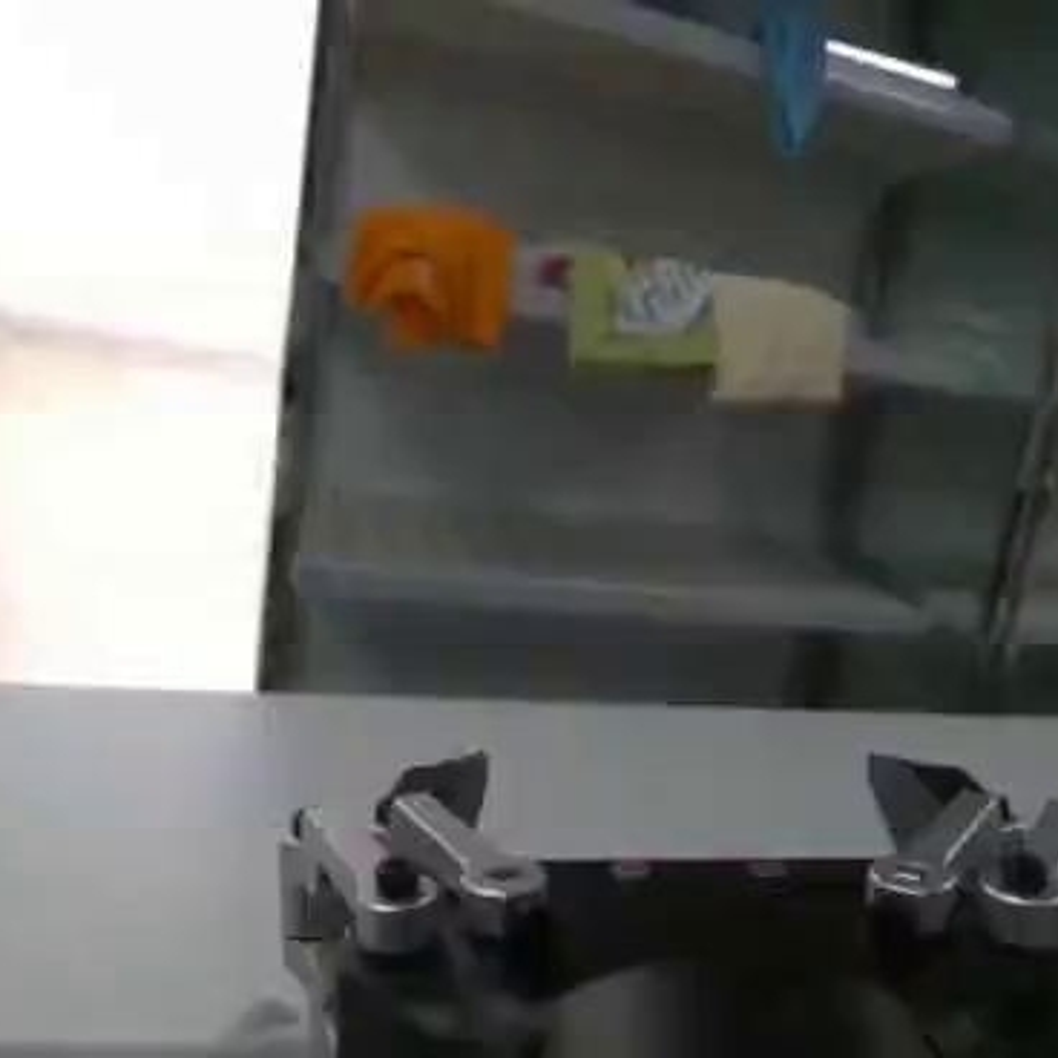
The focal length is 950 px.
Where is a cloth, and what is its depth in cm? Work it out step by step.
Location: (432, 254)
Opposite edges: (346, 274), (507, 280)
Span in pixels = sqrt((507 - 346)^2 + (280 - 274)^2) = 161 px
Real span ≈ 18.3 cm
Distance from the camera = focal length * real span / span in pixels = 950 * 18.3 / 161 = 108.0 cm
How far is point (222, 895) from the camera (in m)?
0.406
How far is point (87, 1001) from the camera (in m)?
0.335
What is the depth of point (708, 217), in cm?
158.5
